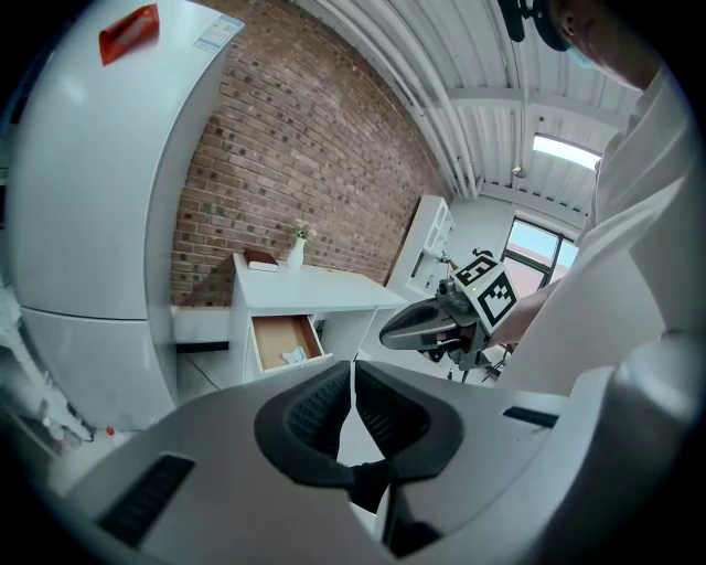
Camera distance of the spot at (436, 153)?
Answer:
1.9 m
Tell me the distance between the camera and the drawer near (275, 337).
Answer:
0.8 m
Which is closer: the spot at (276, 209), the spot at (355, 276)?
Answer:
the spot at (276, 209)
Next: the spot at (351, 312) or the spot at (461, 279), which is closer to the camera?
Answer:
the spot at (461, 279)
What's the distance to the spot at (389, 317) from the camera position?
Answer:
1.6 m
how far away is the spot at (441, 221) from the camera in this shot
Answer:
2.1 m
